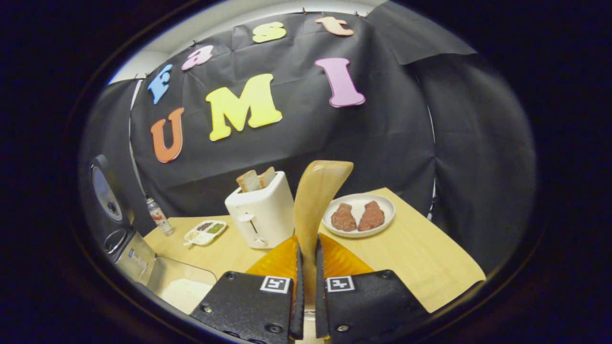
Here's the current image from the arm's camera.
How far off is the spot at (x=439, y=168) from whoever took this picture?
(A) 0.386 metres
(B) 0.605 metres
(C) 0.947 metres
(D) 1.483 metres

B

How far off is the spot at (x=256, y=146) from whoever took this picture?
(A) 1.295 metres
(B) 5.120 metres
(C) 2.575 metres
(D) 0.651 metres

D

How far off is the spot at (x=390, y=128) from whoever took this picture?
(A) 0.616 metres
(B) 0.404 metres

A

How far off is the spot at (x=384, y=169) from whoever took this picture?
(A) 1.282 metres
(B) 0.675 metres
(C) 2.434 metres
(D) 4.620 metres

B

How far off is the spot at (x=391, y=208) from whoever took this picture?
(A) 0.180 metres
(B) 0.385 metres
(C) 0.263 metres
(D) 0.123 metres

B

How far off is the spot at (x=306, y=216) from whoever took this picture?
(A) 0.095 metres
(B) 0.183 metres

A

How far is the spot at (x=190, y=249) from me, looking through this camera?
(A) 0.345 metres
(B) 0.535 metres

A

Estimate the real-world distance between the spot at (x=256, y=146) and the spot at (x=190, y=249).
(A) 0.268 metres
(B) 0.553 metres

B

